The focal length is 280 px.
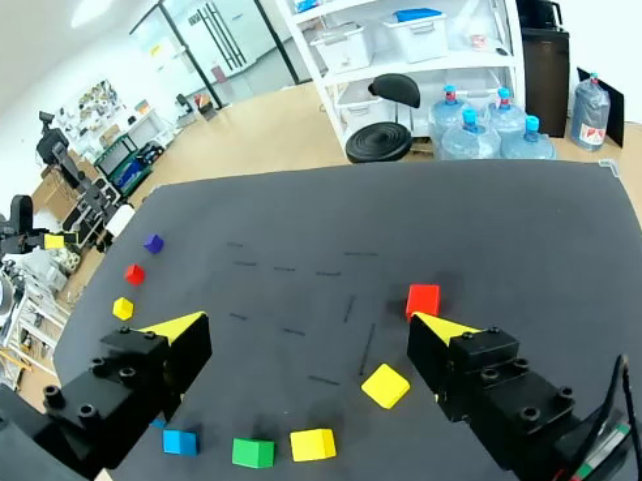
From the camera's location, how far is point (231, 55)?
3.02 meters

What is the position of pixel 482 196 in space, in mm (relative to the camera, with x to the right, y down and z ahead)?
(215, -56, 319)

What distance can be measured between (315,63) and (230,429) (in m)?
1.57

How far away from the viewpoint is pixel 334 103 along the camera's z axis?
1.53 m

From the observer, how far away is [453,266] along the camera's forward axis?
0.924ft

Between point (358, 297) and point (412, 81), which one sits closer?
point (358, 297)

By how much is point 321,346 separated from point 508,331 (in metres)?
0.20

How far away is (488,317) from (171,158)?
4.02 m

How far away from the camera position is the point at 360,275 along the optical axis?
325 mm

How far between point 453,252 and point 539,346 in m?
0.15

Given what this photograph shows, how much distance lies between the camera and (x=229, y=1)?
2.35 metres

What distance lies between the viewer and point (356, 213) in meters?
0.39

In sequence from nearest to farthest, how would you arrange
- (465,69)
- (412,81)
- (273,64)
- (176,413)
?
(176,413) < (412,81) < (465,69) < (273,64)

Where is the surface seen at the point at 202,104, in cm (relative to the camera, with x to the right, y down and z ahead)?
(-187.2, -211.4, 368.7)

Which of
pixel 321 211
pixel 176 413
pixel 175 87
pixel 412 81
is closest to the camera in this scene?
pixel 176 413

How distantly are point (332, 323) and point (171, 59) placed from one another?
15.525ft

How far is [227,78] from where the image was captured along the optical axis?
10.978ft

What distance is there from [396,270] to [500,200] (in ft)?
0.56

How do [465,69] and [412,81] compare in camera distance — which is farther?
[465,69]

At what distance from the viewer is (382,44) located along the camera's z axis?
4.343ft

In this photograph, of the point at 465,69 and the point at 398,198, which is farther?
the point at 465,69

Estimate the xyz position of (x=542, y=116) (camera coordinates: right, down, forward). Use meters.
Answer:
(1.229, -0.654, 1.038)

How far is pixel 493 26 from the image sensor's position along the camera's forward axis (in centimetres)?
99.1
